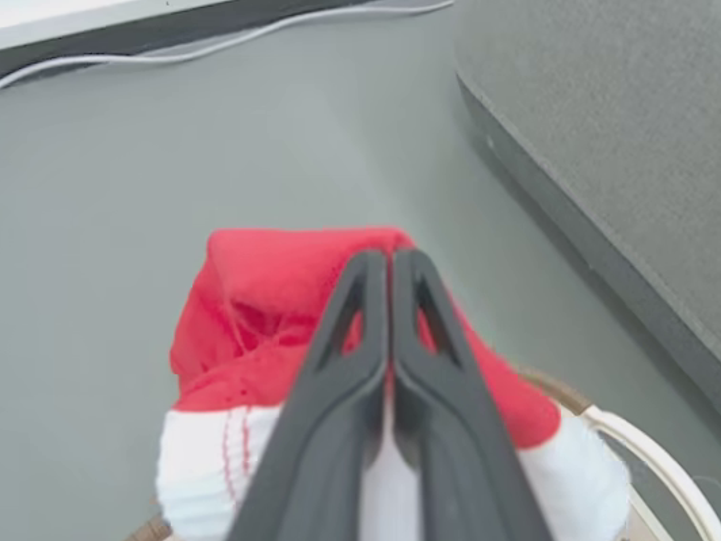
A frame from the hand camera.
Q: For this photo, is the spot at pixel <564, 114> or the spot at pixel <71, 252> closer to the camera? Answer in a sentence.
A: The spot at pixel <564, 114> and the spot at pixel <71, 252> differ in depth, and the closer of them is the spot at pixel <564, 114>.
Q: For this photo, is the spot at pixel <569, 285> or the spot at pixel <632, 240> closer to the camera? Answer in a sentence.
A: The spot at pixel <569, 285> and the spot at pixel <632, 240> differ in depth, and the closer of them is the spot at pixel <632, 240>.
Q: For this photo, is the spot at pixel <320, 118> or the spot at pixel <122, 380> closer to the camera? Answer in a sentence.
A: The spot at pixel <320, 118> and the spot at pixel <122, 380> differ in depth, and the closer of them is the spot at pixel <122, 380>.
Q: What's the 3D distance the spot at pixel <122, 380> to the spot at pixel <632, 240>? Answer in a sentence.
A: The estimated distance from the spot at pixel <632, 240> to the spot at pixel <122, 380> is 15.1 inches.
